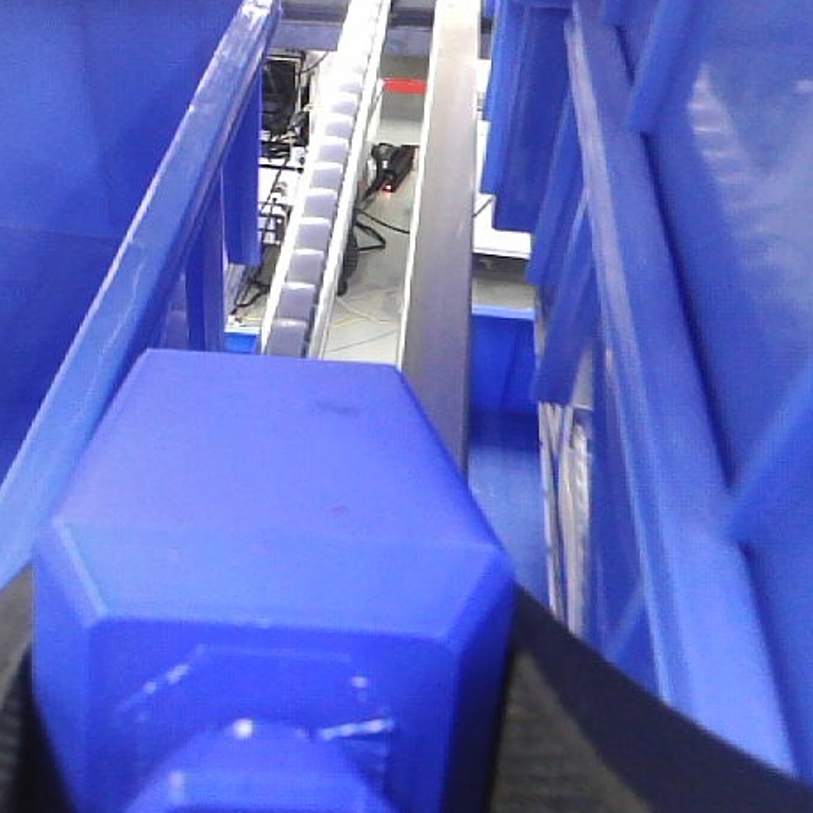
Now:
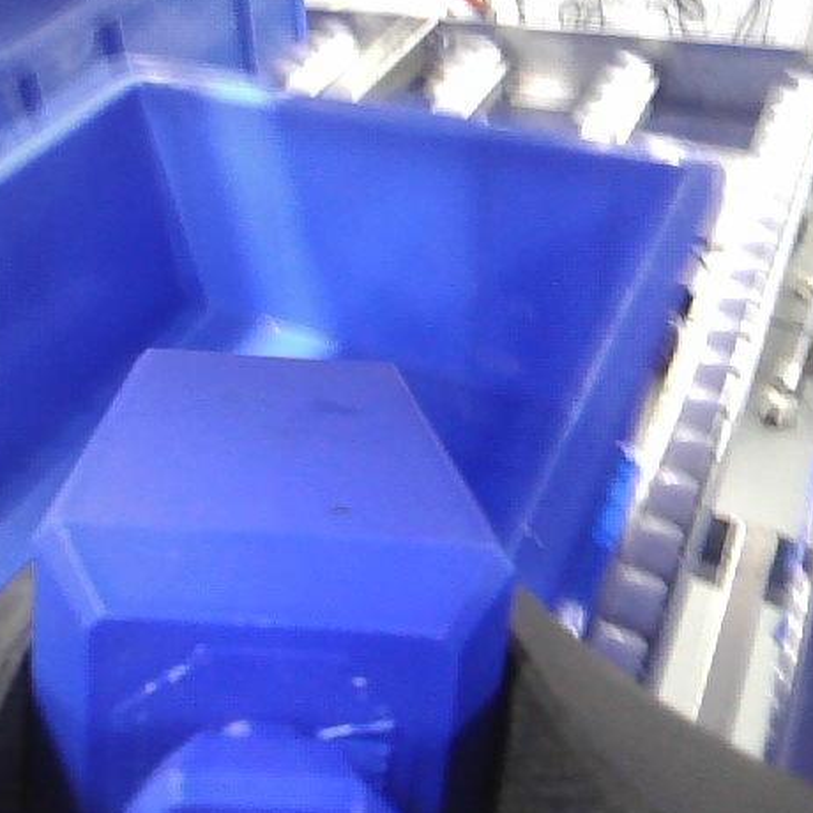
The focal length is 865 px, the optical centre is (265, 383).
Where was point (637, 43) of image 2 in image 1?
out of view
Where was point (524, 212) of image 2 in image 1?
[127, 60]
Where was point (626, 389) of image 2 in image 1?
[212, 155]
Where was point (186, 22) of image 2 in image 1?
out of view
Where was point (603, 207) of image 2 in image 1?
[192, 46]
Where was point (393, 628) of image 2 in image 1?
moved
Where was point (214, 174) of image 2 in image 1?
out of view
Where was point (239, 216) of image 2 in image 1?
out of view
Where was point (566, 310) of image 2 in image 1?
hidden
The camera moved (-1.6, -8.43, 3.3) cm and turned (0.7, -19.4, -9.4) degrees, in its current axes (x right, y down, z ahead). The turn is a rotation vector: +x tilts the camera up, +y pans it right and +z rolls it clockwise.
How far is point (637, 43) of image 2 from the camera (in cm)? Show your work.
In image 1: out of view, so can't triangulate
Estimated depth ~ 86.0 cm
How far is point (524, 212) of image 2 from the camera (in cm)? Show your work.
In image 1: (127, 60)
Lens distortion: small
Without the rotation = (127, 60) rotated by (-0.7, 19.4, 9.4) degrees = (476, 74)
Shift in y = 74 - 212 = -138 px
Pixels from centre = 74 - 383 = -309 px
Depth = (focal length * move down - pixels from centre * move ahead) / shift = (865 * (-8.43) - (-309) * 3.3) / (-138) = (-7291.95 - (-1019.7)) / (-138) = -6272.25 / (-138) = 45.5 cm
